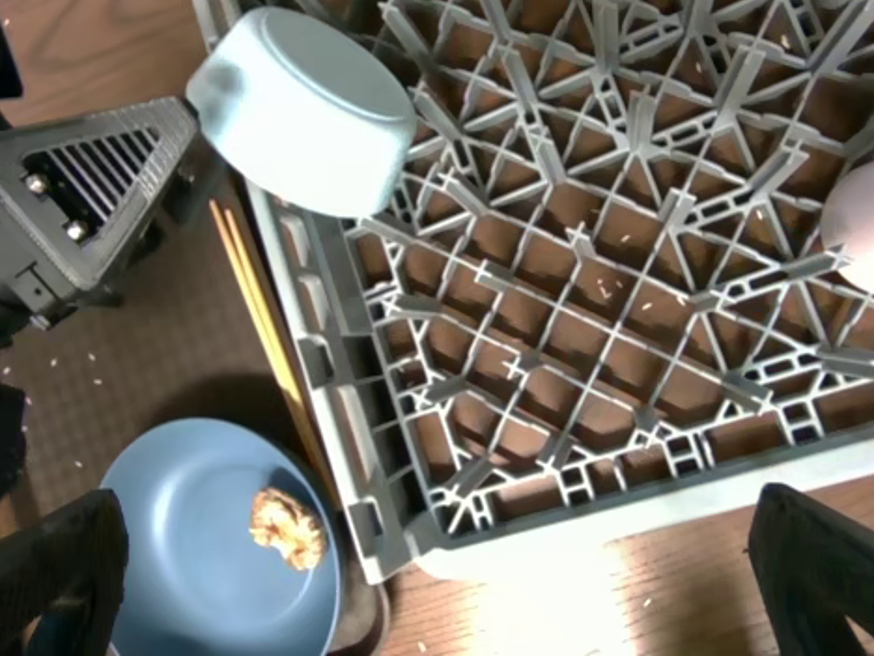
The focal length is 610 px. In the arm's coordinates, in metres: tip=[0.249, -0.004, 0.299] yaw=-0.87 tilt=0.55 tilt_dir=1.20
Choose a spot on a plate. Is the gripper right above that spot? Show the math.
Plate: pixel (217, 600)
Spot straight below the gripper: (576, 396)
Error right in the picture: about -0.267 m
Error up in the picture: about -0.163 m
Picture right, in the arm's axes = (cos(yaw), sin(yaw)) = (cos(-0.87), sin(-0.87)) = (0.645, -0.764)
Picture up, in the arm's axes = (-sin(yaw), cos(yaw)) = (0.764, 0.645)
Move = error right * picture right + error up * picture up = -0.267 * (0.645, -0.764) + (-0.163) * (0.764, 0.645) = (-0.297, 0.099) m
New position = tip + move = (0.249, -0.004) + (-0.297, 0.099) = (-0.048, 0.095) m
Length of the move = sqrt((-0.297)^2 + 0.099^2) = 0.313 m
Lined up (within 0.02 m)? 0.313 >= 0.02, so no
